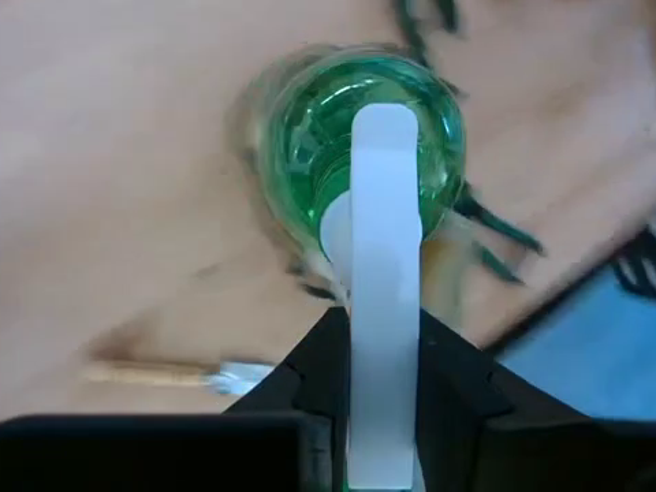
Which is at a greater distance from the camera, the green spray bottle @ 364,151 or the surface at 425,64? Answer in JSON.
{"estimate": "surface at 425,64"}
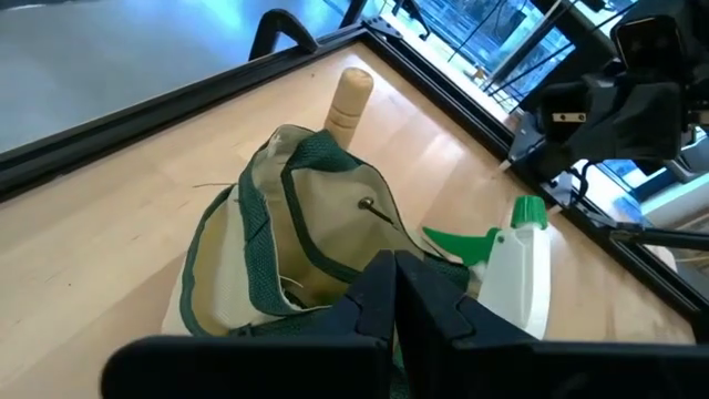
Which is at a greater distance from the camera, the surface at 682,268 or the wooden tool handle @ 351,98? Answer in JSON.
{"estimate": "surface at 682,268"}
